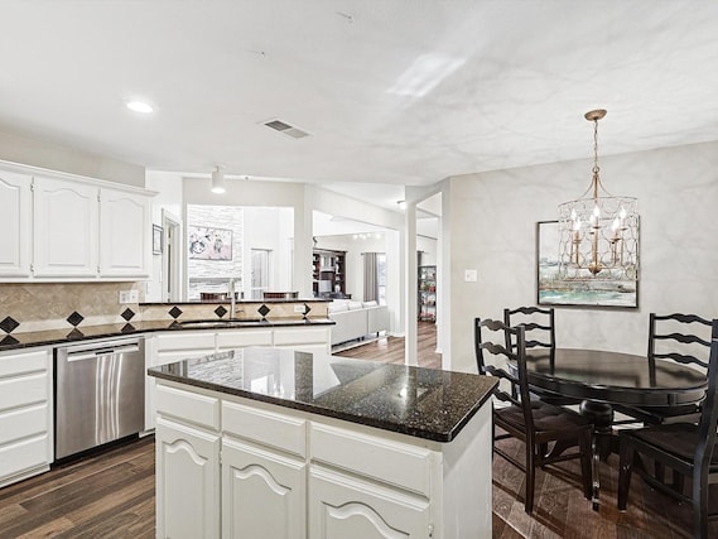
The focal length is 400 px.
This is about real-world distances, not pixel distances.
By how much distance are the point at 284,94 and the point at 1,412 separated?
260 cm

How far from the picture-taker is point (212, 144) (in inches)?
130

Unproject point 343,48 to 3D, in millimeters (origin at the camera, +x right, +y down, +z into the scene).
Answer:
(-69, -1019, 1844)

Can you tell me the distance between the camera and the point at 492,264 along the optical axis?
404 centimetres

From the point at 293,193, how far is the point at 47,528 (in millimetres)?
4657

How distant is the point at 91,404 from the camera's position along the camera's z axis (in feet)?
9.61

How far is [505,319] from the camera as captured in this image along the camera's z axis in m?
3.34

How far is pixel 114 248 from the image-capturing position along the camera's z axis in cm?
344

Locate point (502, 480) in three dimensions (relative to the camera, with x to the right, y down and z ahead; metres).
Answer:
(0.94, 1.37, 2.59)

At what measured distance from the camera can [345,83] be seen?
220 centimetres

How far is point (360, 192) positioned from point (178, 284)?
322cm

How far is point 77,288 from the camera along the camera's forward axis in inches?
136

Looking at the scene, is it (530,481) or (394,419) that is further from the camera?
(530,481)

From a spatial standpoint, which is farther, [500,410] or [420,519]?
[500,410]

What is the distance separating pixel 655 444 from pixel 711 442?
29 centimetres

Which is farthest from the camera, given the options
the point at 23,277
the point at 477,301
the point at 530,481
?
the point at 477,301

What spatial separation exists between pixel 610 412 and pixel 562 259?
1362mm

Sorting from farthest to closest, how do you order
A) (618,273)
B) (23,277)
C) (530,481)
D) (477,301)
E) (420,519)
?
(477,301) → (618,273) → (23,277) → (530,481) → (420,519)

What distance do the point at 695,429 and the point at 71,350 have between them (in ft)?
12.9

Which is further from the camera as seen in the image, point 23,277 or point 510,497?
point 23,277

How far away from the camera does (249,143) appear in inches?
128

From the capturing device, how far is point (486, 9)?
155 centimetres

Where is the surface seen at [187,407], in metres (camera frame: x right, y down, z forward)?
(-0.74, 0.59, 1.74)
